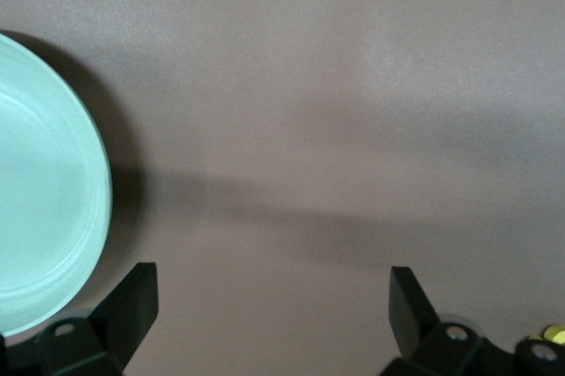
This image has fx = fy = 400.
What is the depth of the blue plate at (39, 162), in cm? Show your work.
Real size ≈ 16.0 cm
Opposite edges: (41, 60), (41, 321)
Size in pixels = 321 − 60 = 261 px
Distance = focal length × real size ÷ size in pixels = 400 × 16.0 ÷ 261 = 24.5 cm
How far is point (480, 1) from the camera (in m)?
0.246
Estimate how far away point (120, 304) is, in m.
0.120
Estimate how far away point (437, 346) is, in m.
0.100
